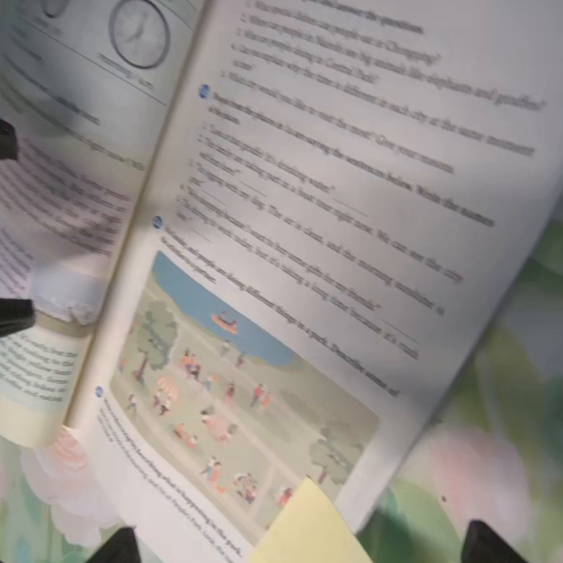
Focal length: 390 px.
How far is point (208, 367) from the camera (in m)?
0.194
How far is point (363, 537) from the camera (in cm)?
16.3
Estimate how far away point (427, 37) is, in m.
0.146
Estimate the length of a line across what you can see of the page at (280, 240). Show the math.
Actual size ≈ 16.9 cm
Endpoints: (154, 170), (471, 347)
Size in the image = √((471 - 154)² + (347 - 170)²) = 363 px
